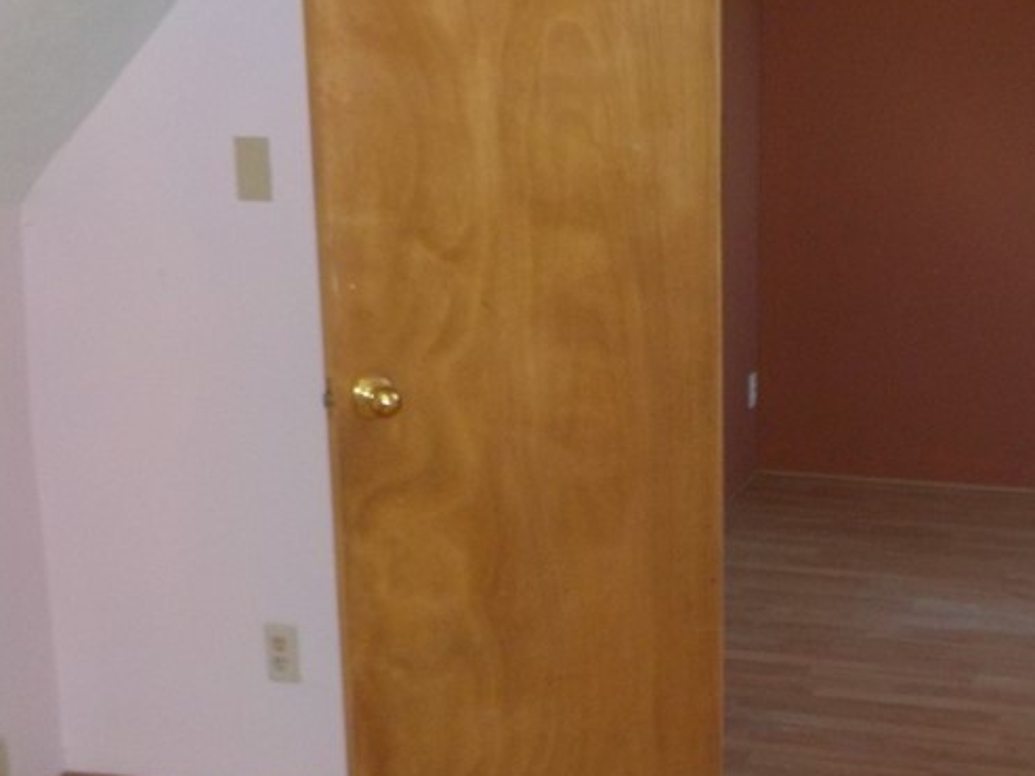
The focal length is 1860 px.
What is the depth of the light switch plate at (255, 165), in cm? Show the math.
Endpoints: (252, 135), (255, 203)
Real size ~ 12.2 cm
Size in pixels = sqrt((255 - 252)**2 + (203 - 135)**2) = 68 px
Distance = focal length * real size / size in pixels = 1860 * 12.2 / 68 = 333.7 cm
